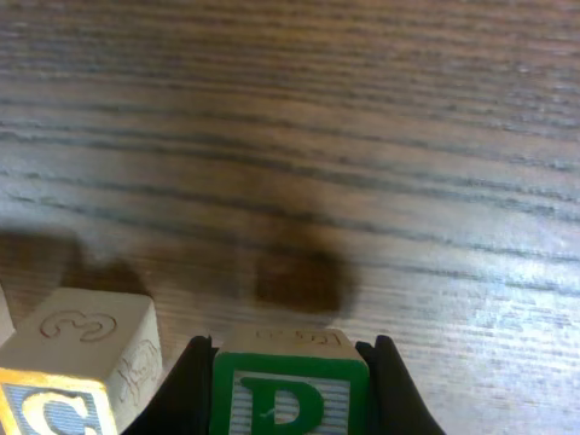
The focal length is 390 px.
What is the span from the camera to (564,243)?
0.310 feet

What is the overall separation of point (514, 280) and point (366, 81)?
0.062m

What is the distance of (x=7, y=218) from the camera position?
0.327 ft

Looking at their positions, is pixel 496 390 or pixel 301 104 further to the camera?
pixel 496 390

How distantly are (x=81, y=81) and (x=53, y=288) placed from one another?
0.061 m

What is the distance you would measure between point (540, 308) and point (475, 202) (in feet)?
0.120

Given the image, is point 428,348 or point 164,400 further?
point 428,348

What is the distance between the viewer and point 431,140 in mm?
85

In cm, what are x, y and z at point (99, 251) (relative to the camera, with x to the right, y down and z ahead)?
(-5.1, 0.9, 10.3)

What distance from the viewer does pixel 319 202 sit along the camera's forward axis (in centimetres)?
9.3

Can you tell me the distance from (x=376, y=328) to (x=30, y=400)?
0.284ft

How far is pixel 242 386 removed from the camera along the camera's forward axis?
75mm

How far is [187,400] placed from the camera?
0.066 metres

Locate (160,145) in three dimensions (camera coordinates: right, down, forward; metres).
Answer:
(-0.030, -0.017, 0.089)

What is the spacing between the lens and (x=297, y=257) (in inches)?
3.94

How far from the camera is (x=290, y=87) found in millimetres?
82

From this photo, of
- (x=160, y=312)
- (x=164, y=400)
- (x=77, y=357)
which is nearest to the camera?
(x=164, y=400)

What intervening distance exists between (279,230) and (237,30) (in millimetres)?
45

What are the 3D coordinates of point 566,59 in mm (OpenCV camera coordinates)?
(53, -30, 77)

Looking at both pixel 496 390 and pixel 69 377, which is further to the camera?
pixel 496 390

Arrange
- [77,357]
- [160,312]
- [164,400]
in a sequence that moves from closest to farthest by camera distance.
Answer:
[164,400], [77,357], [160,312]

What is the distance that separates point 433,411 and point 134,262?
0.328 feet

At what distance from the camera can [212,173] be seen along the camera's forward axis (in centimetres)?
9.1
